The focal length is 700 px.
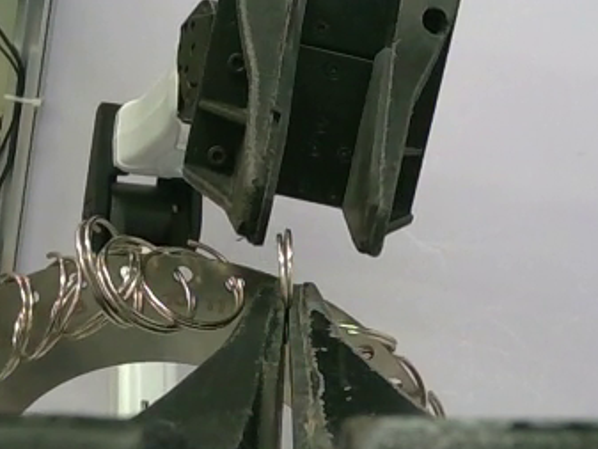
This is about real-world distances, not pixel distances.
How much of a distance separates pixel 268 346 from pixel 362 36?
146 mm

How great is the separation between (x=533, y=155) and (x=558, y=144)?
28 mm

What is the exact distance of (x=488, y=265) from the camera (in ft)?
2.531

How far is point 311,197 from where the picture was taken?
0.777ft

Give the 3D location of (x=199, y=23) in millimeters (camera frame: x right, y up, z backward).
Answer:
(-53, 106, -365)

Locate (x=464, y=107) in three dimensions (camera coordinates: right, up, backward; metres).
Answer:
(0.175, 0.124, -0.735)

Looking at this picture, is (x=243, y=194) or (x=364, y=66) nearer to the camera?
(x=243, y=194)

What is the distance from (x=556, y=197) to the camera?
2.467ft

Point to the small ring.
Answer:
[283,256]

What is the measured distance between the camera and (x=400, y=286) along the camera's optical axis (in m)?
0.781

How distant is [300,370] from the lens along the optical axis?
0.318 ft

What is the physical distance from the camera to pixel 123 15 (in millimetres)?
726

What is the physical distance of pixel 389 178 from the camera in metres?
0.171

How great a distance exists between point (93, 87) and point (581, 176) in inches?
21.01

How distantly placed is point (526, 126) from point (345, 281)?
0.843 feet

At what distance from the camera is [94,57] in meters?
0.737

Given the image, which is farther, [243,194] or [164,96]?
[164,96]

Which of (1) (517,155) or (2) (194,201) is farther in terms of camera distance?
(1) (517,155)
